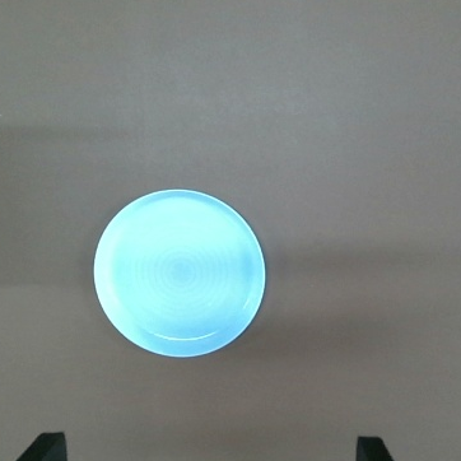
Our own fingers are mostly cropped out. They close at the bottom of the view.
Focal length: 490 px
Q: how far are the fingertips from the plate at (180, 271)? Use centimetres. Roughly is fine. 39 cm
